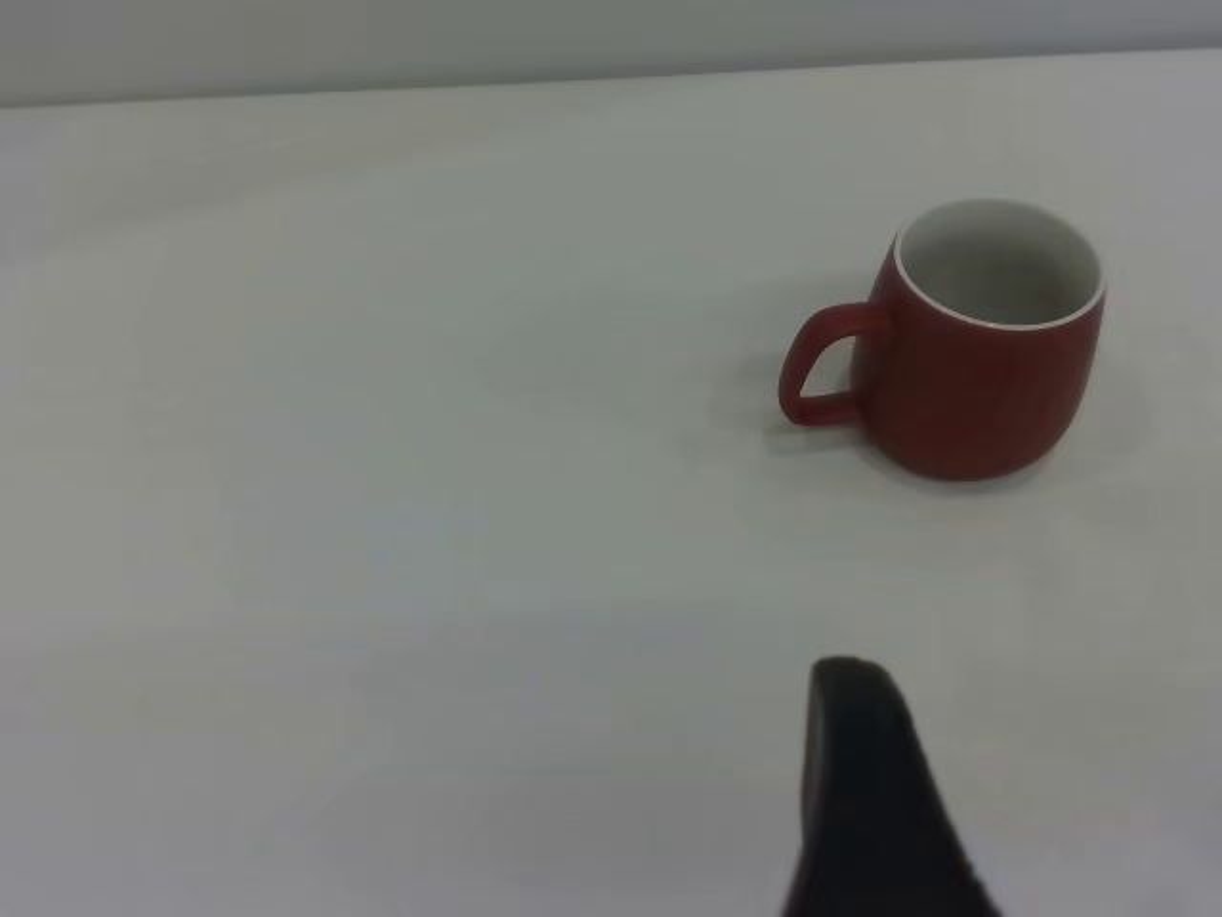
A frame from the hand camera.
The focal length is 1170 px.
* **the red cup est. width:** 88 mm
